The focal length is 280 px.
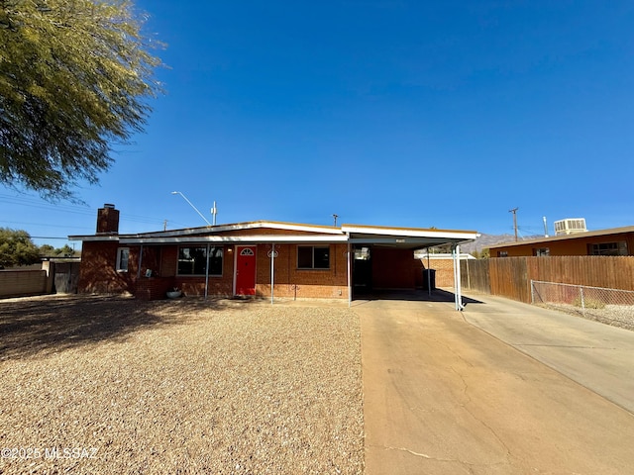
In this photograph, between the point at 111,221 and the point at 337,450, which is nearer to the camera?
the point at 337,450

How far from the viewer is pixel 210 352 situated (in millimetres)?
4941

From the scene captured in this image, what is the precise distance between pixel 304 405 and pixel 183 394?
150 centimetres

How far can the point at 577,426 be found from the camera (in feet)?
9.47

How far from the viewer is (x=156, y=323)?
7203 mm

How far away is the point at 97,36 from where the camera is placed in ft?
19.0

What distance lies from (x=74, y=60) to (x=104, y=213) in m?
11.4

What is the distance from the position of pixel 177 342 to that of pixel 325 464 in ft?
14.1

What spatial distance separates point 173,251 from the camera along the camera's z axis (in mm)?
12578

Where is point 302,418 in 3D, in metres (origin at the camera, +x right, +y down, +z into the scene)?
(-0.15, 1.91, 2.93)

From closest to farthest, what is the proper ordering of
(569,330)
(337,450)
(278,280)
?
(337,450), (569,330), (278,280)

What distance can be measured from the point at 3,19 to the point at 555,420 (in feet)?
32.6

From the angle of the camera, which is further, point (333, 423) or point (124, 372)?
point (124, 372)

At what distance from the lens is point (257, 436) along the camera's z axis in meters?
2.59

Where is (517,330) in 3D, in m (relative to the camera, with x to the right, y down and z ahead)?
(5.05, 2.33, 6.99)

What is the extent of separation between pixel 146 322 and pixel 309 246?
6.25 meters

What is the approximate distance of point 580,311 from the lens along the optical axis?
8914mm

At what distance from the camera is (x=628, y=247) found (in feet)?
39.2

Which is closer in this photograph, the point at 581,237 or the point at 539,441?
the point at 539,441

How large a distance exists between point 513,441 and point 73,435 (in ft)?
13.4

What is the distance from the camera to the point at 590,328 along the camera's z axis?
711 centimetres

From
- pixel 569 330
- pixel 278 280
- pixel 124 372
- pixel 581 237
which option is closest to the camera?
pixel 124 372

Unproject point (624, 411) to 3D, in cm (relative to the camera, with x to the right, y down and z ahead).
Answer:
(353, 199, 318)
